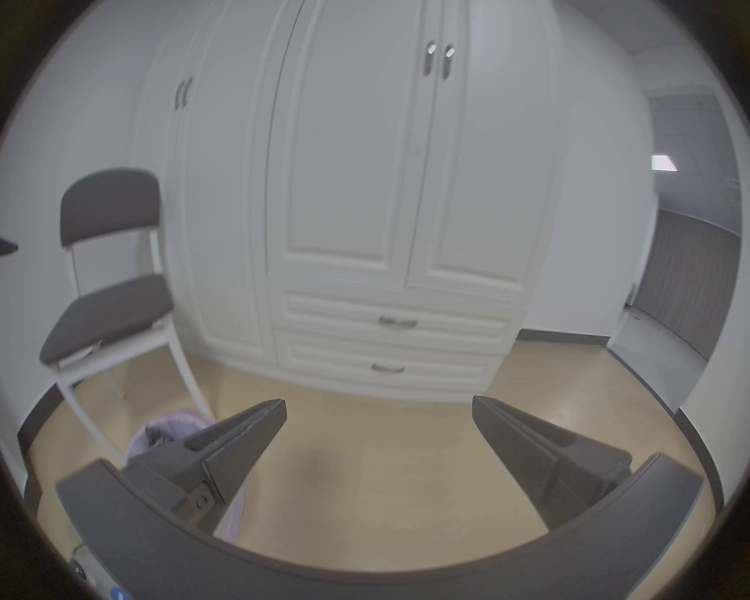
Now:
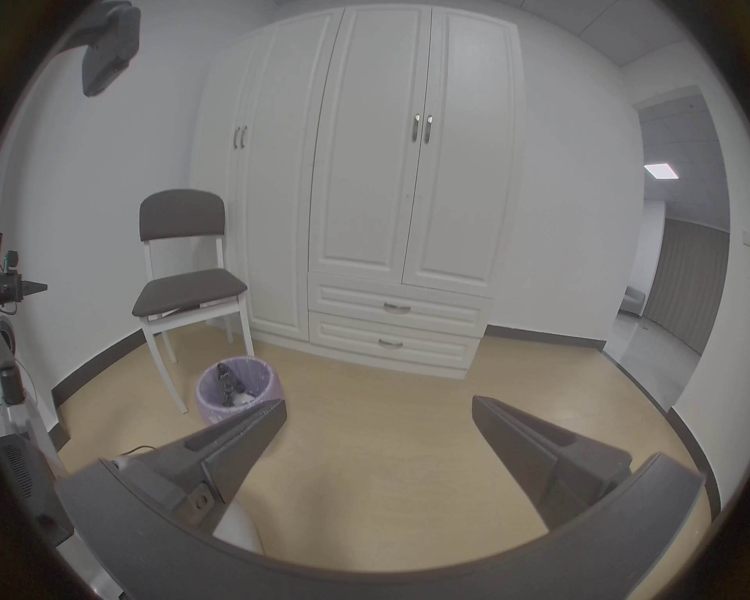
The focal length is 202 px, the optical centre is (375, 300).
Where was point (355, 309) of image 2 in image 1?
[337, 325]
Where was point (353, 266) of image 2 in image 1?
[332, 262]
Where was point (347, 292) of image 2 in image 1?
[326, 301]
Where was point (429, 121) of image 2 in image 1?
[448, 56]
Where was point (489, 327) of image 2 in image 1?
hidden
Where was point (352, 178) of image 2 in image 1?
[330, 129]
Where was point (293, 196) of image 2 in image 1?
[243, 162]
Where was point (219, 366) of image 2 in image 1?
[148, 431]
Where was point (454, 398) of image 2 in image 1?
[470, 430]
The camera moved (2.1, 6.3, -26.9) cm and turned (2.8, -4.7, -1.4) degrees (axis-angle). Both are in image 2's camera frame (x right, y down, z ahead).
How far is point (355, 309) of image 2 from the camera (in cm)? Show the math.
Same point in image 1: (337, 325)
Lens distortion: small
With the camera's turn undone = (337, 325) rotated by (-2.8, 4.7, 1.4) degrees = (353, 334)
Shift in y = 334 − 309 = 25 px
Pixels from centre = 334 − 300 = 34 px
Depth = (focal length × move down − pixels from centre × move ahead) / shift = (202 × 6.3 − 34 × (-26.9)) / 25 = (1272.6 − (-914.6)) / 25 = 2187.2 / 25 = 87.5 cm
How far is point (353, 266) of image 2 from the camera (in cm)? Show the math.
Same point in image 1: (332, 262)
Lens distortion: small
With the camera's turn undone = (332, 262) rotated by (-2.8, 4.7, 1.4) degrees = (350, 272)
Shift in y = 272 − 266 = 6 px, too small to triangulate
Depth by eye ≈ 80.9 cm
